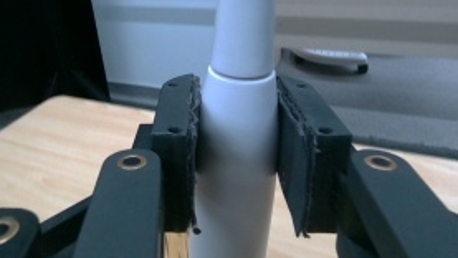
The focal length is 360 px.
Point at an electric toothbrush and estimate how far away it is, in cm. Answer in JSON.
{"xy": [235, 167], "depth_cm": 9.1}
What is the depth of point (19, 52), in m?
1.34
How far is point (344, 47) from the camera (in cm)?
129.4
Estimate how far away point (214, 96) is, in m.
0.09
